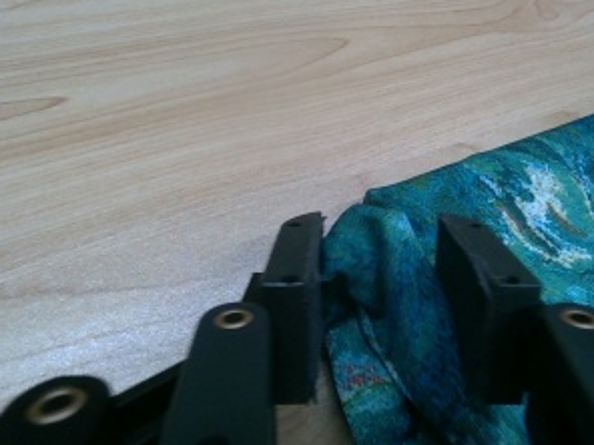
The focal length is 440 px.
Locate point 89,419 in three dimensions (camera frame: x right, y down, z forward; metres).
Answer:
(-0.025, 0.024, 0.055)

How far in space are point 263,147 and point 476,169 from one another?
0.206 ft

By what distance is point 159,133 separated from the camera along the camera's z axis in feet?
0.440

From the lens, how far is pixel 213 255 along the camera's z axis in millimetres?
115

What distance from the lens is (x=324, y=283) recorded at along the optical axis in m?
0.089

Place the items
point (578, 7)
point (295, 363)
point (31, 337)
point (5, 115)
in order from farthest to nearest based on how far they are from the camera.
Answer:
point (578, 7)
point (5, 115)
point (31, 337)
point (295, 363)

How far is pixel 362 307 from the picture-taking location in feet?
0.294

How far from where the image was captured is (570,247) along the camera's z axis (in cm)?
9.9

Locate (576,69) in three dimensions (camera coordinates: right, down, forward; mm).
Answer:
(118, -65, 172)

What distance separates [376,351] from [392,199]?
3.7 cm

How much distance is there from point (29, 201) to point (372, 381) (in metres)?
0.098

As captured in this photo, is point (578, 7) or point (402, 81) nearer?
point (402, 81)

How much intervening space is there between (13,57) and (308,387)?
13.9 centimetres

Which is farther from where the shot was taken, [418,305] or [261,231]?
[261,231]

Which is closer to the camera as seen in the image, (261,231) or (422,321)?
(422,321)

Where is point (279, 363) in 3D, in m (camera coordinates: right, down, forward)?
(-0.003, 0.023, 0.072)

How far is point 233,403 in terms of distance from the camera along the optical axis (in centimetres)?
5.2

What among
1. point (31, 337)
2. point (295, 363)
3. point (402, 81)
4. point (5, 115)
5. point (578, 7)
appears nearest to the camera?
point (295, 363)

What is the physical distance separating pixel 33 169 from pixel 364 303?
96 millimetres

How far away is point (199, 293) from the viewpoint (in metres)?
0.109

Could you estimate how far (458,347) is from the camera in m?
0.079

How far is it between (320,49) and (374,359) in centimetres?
12.0

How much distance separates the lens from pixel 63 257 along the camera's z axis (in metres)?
0.111
